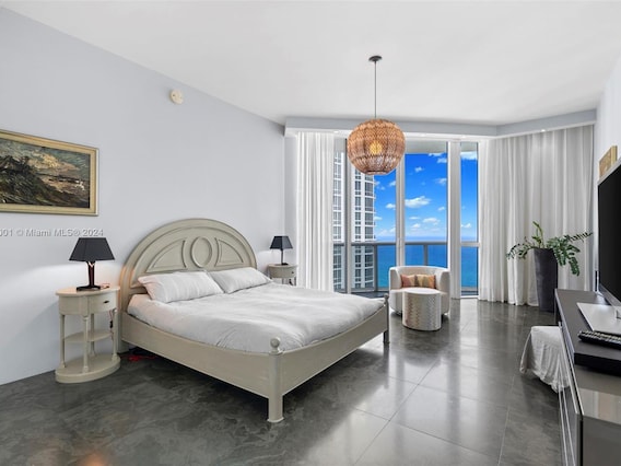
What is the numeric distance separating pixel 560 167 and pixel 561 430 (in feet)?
14.3

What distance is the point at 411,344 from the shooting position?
3.42 m

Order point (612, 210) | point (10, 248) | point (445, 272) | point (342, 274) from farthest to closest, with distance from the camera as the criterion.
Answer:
point (342, 274) → point (445, 272) → point (10, 248) → point (612, 210)

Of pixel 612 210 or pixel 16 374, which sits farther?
pixel 16 374

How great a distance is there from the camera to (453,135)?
5.10 meters

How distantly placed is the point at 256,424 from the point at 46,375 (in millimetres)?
1992

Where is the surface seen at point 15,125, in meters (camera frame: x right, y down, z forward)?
(-2.38, -0.87, 2.62)

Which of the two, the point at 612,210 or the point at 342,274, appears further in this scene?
the point at 342,274

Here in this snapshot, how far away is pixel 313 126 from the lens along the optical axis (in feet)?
16.1

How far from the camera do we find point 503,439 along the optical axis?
6.13 ft

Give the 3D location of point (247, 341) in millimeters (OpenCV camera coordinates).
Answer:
(-428, 742, 2196)

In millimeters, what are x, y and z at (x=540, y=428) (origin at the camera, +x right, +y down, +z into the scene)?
(1411, 1197, 1963)

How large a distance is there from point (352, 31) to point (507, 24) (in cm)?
128

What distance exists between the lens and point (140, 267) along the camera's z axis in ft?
11.0

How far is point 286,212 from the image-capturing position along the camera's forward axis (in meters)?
5.24

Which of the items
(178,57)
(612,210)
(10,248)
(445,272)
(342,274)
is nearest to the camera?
(612,210)

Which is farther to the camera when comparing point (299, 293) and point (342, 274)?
point (342, 274)

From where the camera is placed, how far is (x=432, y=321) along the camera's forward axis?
12.6 ft

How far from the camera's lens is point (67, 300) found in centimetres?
261

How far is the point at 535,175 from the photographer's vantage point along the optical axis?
505 centimetres

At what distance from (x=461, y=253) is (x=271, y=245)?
3360 millimetres

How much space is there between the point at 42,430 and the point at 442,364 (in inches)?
117

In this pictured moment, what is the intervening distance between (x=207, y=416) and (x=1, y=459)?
1043 mm
